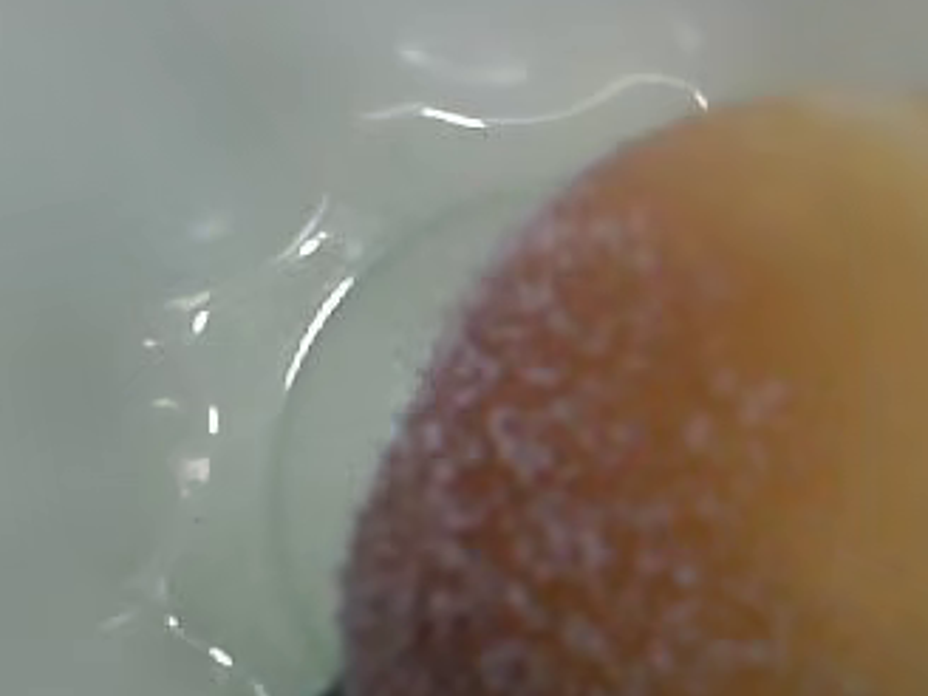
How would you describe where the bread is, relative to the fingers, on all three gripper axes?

Approximately 0.1cm right, 3.1cm up and 3.5cm back.

